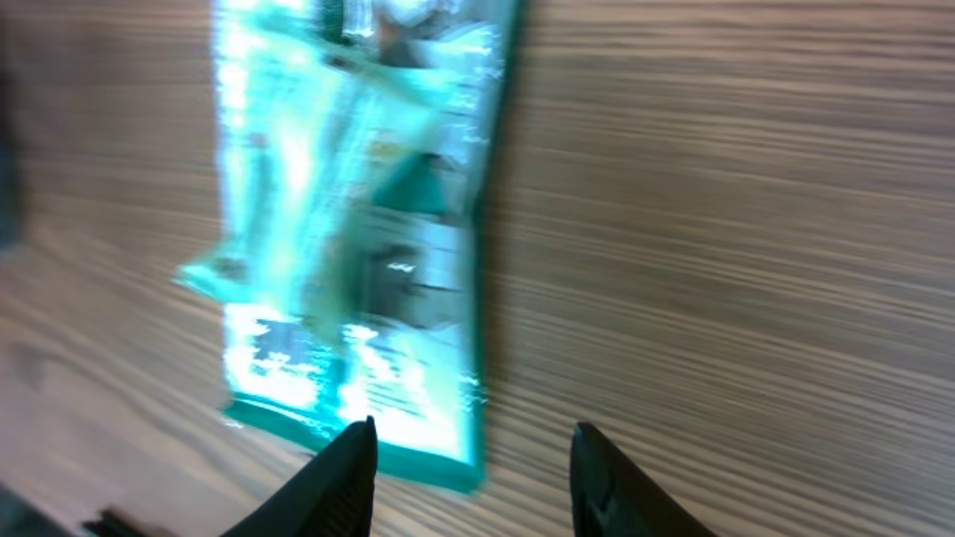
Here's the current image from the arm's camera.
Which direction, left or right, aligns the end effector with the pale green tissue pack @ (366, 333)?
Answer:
left
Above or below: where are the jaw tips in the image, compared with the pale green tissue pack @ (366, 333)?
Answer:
Below.
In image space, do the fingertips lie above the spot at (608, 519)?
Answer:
Yes.
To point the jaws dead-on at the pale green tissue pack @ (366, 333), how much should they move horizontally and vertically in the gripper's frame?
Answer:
Left: 4.7 centimetres, then down: 4.2 centimetres.
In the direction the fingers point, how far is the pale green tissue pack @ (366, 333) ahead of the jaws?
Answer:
10.7 centimetres.
